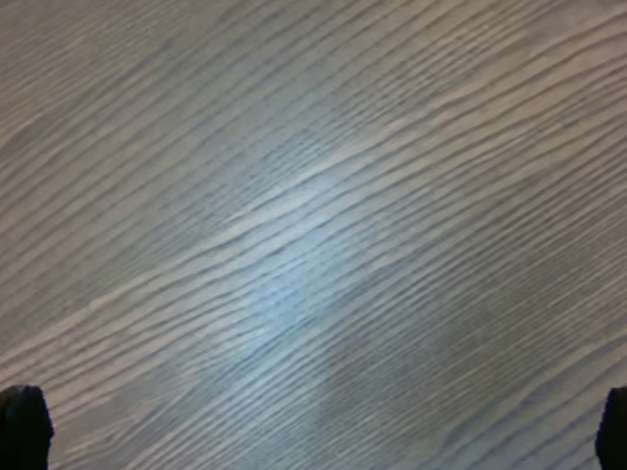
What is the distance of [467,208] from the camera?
335 millimetres

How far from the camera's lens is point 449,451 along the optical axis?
0.323 metres

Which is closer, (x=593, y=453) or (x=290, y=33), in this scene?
(x=593, y=453)

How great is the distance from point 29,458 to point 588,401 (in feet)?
0.999

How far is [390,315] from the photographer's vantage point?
33.3cm

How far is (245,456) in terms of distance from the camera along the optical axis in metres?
0.332

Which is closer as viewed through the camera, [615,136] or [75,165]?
[615,136]

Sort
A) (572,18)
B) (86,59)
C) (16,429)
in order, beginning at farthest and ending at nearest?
(86,59), (572,18), (16,429)

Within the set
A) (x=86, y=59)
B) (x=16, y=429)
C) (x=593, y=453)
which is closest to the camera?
(x=16, y=429)

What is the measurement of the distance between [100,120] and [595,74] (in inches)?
11.87

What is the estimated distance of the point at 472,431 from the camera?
1.059 ft

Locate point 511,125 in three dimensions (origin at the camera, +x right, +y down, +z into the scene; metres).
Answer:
(0.117, -0.064, 0.338)

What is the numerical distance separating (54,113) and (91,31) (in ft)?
0.191

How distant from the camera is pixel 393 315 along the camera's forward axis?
1.091 feet

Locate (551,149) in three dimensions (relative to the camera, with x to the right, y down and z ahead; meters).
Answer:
(0.138, -0.050, 0.334)

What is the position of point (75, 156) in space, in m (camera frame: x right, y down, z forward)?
(-0.148, -0.049, 0.358)

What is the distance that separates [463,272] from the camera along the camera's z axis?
1.089 ft

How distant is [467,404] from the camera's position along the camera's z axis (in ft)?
1.065

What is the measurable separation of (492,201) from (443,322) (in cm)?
7.5

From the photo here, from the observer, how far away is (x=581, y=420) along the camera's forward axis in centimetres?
31.9

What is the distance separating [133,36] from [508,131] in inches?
9.45

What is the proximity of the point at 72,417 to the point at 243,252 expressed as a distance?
138 mm

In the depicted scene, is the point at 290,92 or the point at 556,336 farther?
the point at 290,92
